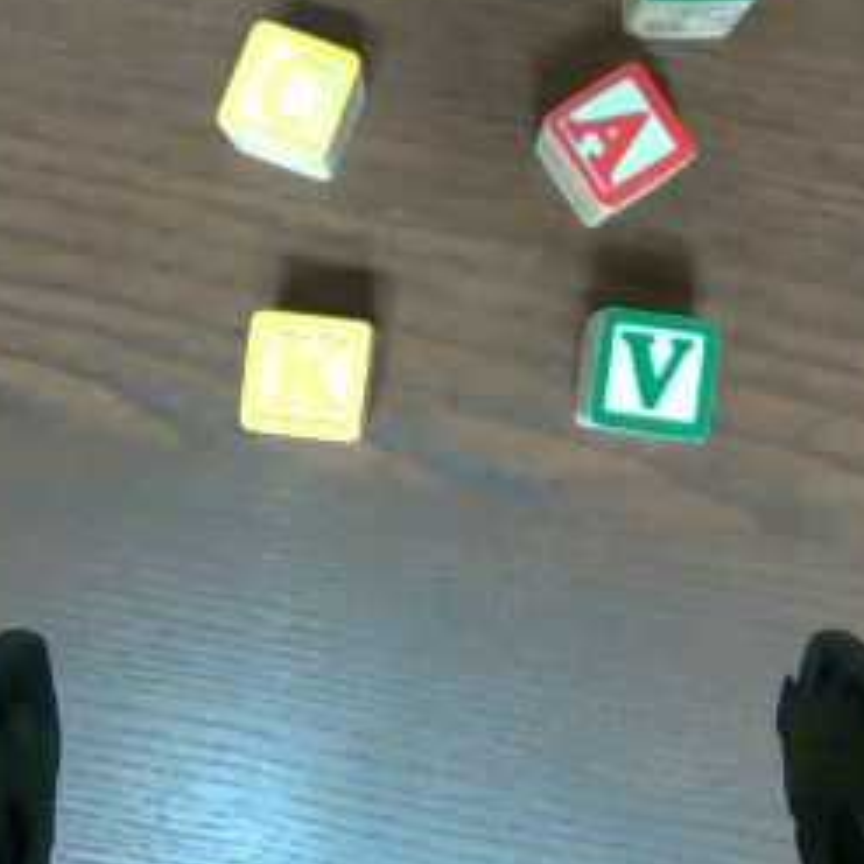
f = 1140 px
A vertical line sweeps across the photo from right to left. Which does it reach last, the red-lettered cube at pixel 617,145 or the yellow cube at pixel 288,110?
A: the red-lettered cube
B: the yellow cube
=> B
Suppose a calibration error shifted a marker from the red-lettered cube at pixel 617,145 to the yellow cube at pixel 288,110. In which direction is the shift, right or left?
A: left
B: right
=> A
